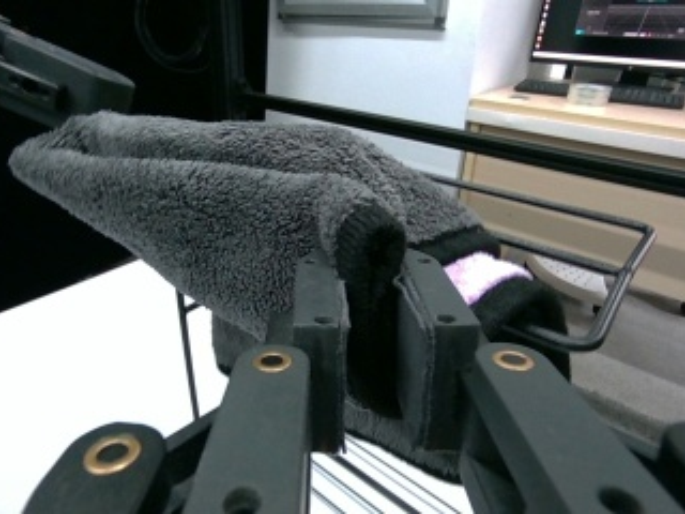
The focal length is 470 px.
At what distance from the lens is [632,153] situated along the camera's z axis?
1.129m

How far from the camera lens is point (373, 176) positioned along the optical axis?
0.110 metres

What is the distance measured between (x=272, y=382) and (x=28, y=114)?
0.503ft

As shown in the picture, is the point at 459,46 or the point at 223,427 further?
the point at 459,46

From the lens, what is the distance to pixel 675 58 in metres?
1.361

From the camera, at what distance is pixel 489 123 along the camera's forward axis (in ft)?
4.292

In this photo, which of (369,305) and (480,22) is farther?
(480,22)

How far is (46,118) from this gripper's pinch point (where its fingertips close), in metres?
0.128

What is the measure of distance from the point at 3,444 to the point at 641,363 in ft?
5.426

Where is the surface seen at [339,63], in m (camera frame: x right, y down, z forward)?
(-0.012, -0.642, 1.537)

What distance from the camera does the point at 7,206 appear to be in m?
1.264

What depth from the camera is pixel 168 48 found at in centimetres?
145.8

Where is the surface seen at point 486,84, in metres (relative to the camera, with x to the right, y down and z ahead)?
(0.428, -0.512, 1.396)

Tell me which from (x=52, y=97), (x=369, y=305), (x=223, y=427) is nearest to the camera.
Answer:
(x=223, y=427)

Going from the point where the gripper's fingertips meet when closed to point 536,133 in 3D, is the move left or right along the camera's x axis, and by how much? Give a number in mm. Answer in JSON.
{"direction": "right", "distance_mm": 504}

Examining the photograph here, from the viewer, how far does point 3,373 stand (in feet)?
1.542

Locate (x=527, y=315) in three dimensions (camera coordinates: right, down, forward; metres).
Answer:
(0.042, 0.013, 0.108)

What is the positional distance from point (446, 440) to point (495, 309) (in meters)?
0.035

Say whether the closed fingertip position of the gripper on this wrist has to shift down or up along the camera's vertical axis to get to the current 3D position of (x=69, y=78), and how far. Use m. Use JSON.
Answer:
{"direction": "up", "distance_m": 0.066}

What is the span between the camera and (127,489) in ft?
0.149

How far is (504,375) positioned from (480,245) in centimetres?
6.5

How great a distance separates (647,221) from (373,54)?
899mm

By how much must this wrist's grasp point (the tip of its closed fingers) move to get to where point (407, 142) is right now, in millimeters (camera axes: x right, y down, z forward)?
(203, -372, 1379)

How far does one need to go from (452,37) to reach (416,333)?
4.559 feet

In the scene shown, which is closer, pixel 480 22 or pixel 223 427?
pixel 223 427

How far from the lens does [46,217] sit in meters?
1.359

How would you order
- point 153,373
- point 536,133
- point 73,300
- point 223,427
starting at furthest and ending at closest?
point 536,133 → point 73,300 → point 153,373 → point 223,427
